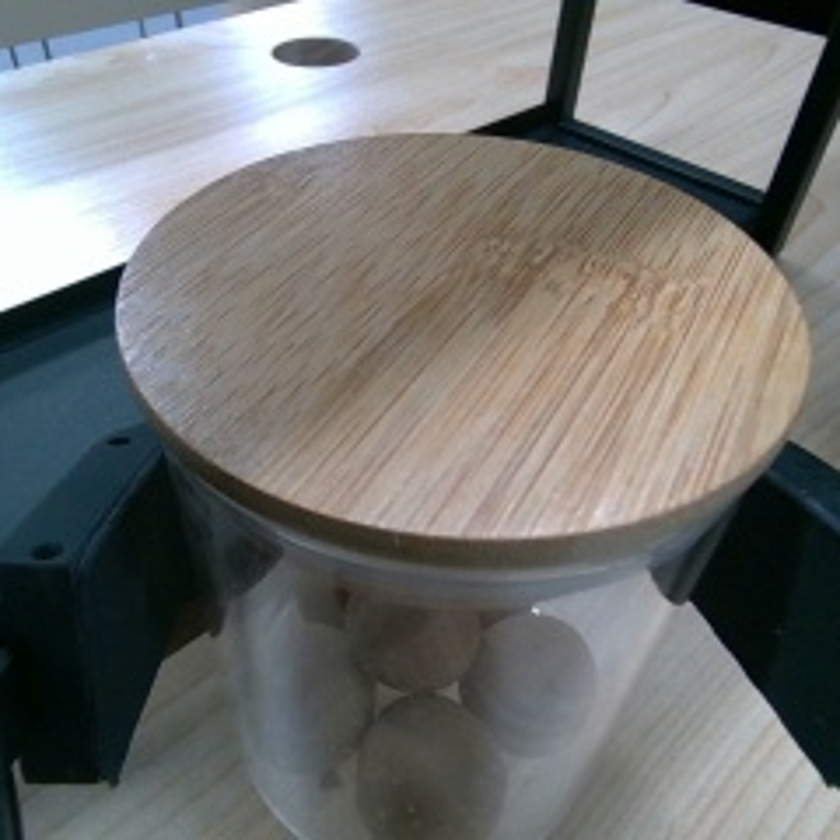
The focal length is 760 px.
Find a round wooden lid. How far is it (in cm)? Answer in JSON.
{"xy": [467, 348], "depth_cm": 6.7}
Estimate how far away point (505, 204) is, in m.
0.085
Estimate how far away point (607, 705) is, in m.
0.078
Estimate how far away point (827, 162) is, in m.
0.324
